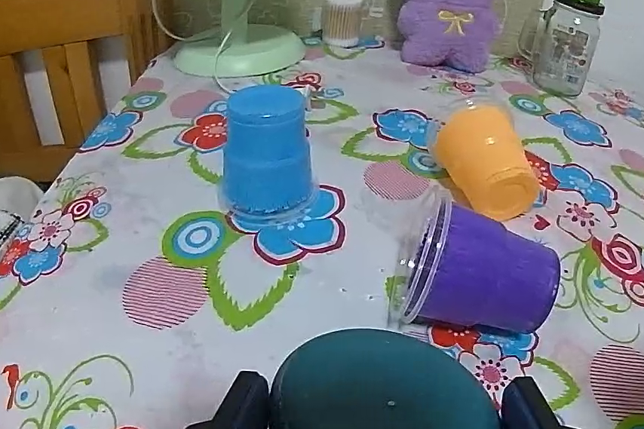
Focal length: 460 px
Q: Measuring in pixels up from the bottom edge of the photo, is the blue cup at <265, 157> at a lesser height than the purple cup at <467, 273>?
A: no
Q: Copying the photo's arrangement of the purple cup at <467, 273> and the blue cup at <265, 157> onto a shelf, which side would the blue cup at <265, 157> occupy, left or right?
A: left
Q: Project the centers of the blue cup at <265, 157> and the orange cup at <479, 147> onto the image's horizontal axis. Which end of the resulting interval, right or left, comes from the blue cup at <265, 157>?
A: left
Q: If you stood in front of the camera facing into its lens, which hand would be on the side of the purple cup at <467, 273>: left or right?
A: left
